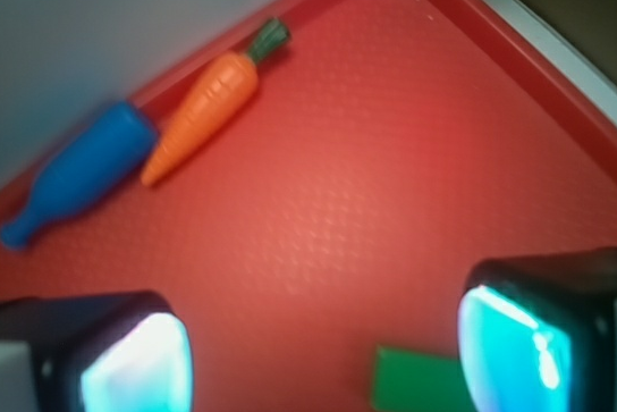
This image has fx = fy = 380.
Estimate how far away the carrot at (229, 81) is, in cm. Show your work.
Physical size ≈ 12.6 cm
Edge pixels: (144, 167), (285, 26)
Size in the image = √((285 − 144)² + (167 − 26)²) = 199 px
Distance from the camera = focal length × physical size / size in the image = 380 × 12.6 / 199 = 24.1 cm
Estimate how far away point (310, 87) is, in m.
0.250
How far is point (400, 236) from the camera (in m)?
0.223
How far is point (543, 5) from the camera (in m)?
0.260
